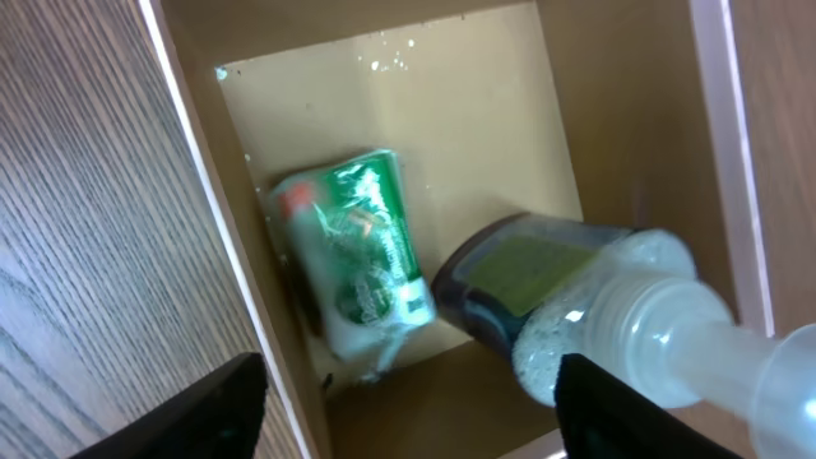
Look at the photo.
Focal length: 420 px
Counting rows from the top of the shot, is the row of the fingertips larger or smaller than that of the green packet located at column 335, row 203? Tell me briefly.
The row number is larger for the fingertips.

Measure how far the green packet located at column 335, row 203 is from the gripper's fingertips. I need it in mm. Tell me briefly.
Approximately 113 mm.

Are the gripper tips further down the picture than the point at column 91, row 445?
No.

